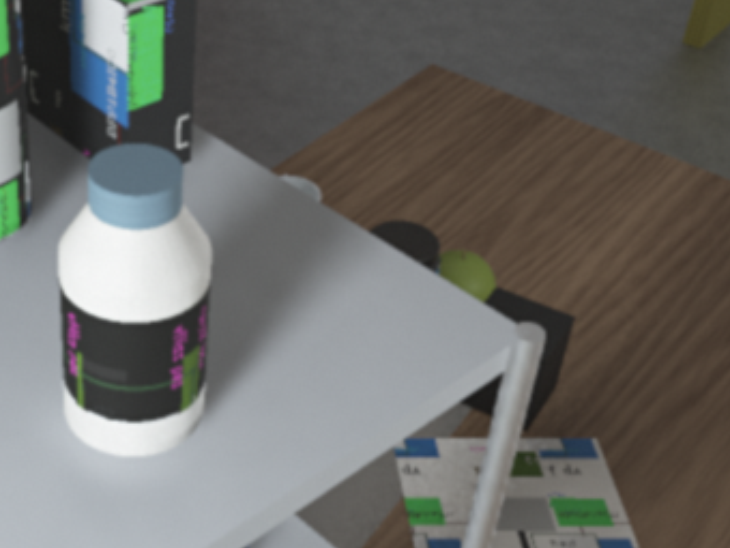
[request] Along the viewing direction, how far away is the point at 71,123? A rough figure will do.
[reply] ~0.6 m
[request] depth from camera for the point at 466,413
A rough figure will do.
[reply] ~1.4 m
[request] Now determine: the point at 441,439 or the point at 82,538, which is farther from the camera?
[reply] the point at 441,439
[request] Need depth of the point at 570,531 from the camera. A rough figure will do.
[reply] ~1.3 m
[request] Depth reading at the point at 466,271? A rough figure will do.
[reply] ~1.5 m
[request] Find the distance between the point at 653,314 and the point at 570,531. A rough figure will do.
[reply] ~0.4 m
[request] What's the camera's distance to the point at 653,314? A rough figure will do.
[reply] ~1.5 m
